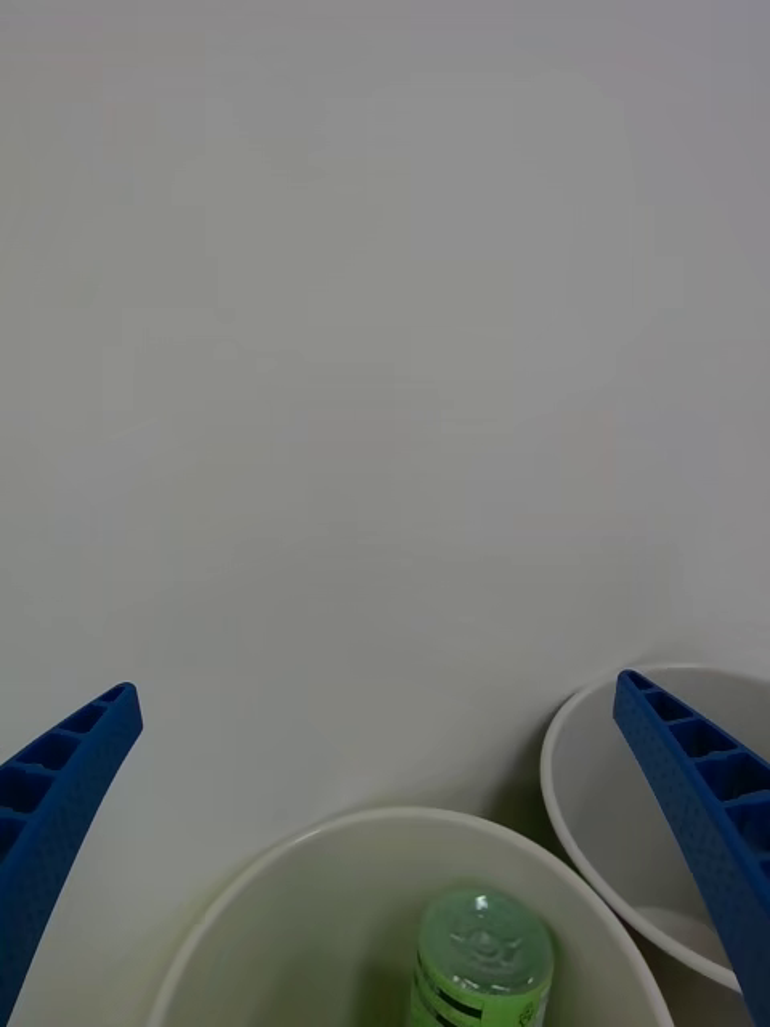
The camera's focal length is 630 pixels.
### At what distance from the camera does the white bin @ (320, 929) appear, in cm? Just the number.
34.6

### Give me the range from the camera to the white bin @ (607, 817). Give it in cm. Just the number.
40.4

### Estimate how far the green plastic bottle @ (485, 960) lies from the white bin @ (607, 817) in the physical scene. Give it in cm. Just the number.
15.0

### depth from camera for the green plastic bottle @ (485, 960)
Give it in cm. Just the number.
29.0

